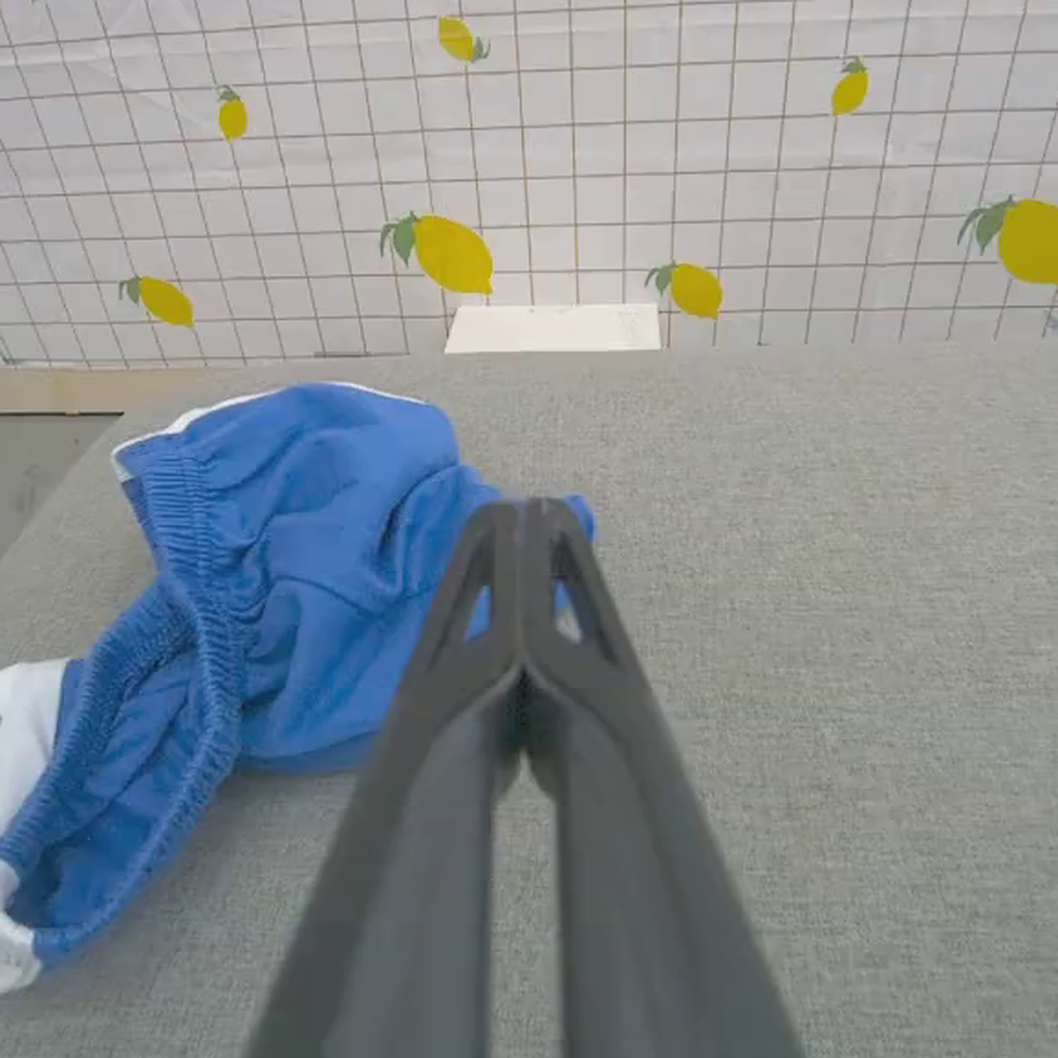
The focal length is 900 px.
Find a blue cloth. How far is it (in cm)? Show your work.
Position in the image: (290, 572)
Edges: (25, 988), (360, 387)
Size in the image = sqrt((360 - 25)**2 + (988 - 387)**2) = 688 px
Actual size ~ 18.3 cm
Distance from the camera = focal length * actual size / size in the image = 900 * 18.3 / 688 = 23.9 cm
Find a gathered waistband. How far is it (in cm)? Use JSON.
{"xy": [182, 645], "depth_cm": 24.9}
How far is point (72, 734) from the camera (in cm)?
22.5
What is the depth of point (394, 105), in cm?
86.4
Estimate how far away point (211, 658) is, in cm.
23.5
